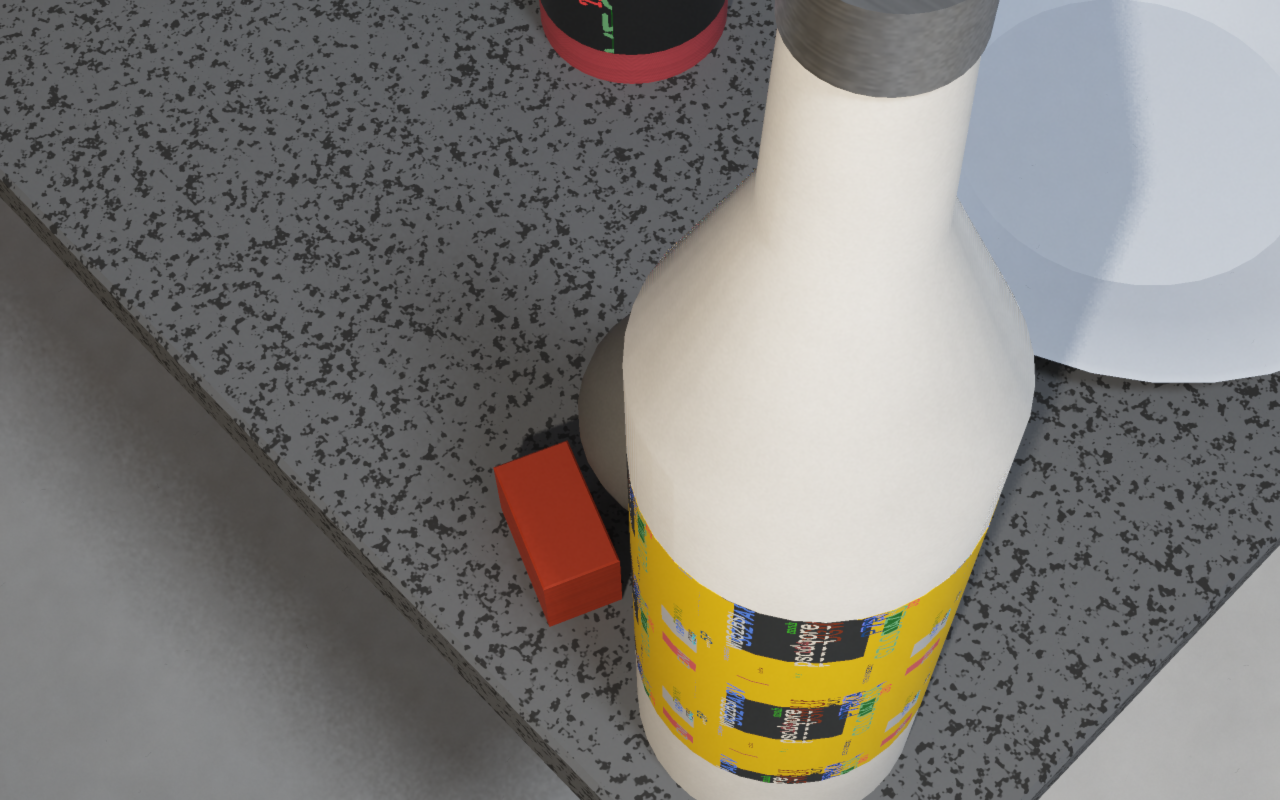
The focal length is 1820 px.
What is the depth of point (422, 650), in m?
1.224
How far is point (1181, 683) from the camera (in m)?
1.205
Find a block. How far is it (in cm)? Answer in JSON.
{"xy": [559, 533], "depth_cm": 49.2}
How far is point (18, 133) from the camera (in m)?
0.592
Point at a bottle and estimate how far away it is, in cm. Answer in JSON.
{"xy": [821, 415], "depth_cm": 30.0}
